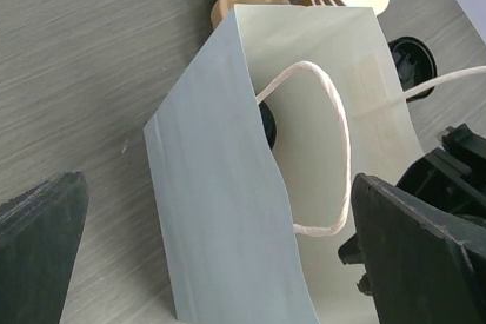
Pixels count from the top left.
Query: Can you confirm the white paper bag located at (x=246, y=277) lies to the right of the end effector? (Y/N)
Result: Y
